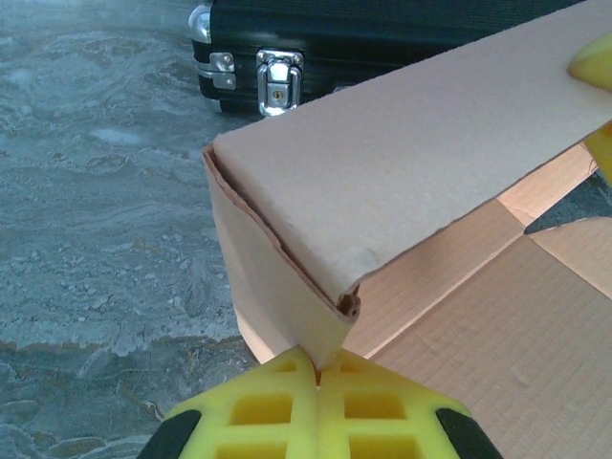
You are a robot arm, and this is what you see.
Toward the black case at (316, 29), the paper box at (402, 163) must move in the image in this vertical direction: up.
Carrying the paper box at (402, 163) to the metal latch at (276, 81) means a horizontal move to the left in the frame.
Along the image's vertical axis, the metal latch at (276, 81) is displaced from the paper box at (402, 163) in this direction: up.
the depth move for the paper box at (402, 163) to reach the black case at (316, 29), relative to the camera, is farther
